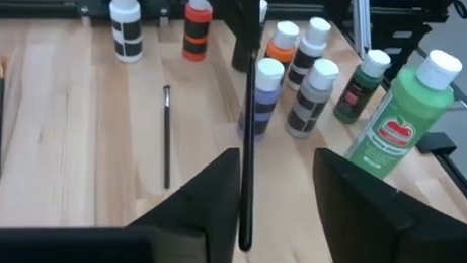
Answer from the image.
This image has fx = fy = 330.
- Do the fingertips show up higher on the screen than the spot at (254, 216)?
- Yes.
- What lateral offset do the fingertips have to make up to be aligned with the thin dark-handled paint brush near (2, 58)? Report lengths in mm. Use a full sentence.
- I need to move sideways to line up with the thin dark-handled paint brush near (2, 58), and the move is 312 millimeters to the left.
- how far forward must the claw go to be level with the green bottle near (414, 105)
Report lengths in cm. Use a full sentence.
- The remaining forward travel before the fingers are even with the green bottle near (414, 105) is 16.4 centimeters.
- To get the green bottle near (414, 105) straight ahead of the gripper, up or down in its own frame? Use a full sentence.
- In the gripper's own frame, the vertical direction toward the green bottle near (414, 105) is down.
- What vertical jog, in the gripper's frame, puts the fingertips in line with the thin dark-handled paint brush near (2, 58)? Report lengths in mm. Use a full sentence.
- For the arm to point straight at the thin dark-handled paint brush near (2, 58), its up/down shift in the gripper frame is 27 millimeters down.
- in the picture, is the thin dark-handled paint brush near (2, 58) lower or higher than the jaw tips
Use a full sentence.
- The thin dark-handled paint brush near (2, 58) is higher in the picture.
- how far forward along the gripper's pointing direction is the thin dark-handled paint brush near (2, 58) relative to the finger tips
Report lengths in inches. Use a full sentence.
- In the gripper's forward direction, the gap from the tips to the thin dark-handled paint brush near (2, 58) measures 11.3 inches.
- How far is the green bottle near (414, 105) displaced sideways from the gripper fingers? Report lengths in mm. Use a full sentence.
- Taken left-right from the claw, the green bottle near (414, 105) is located 126 millimeters to the right.
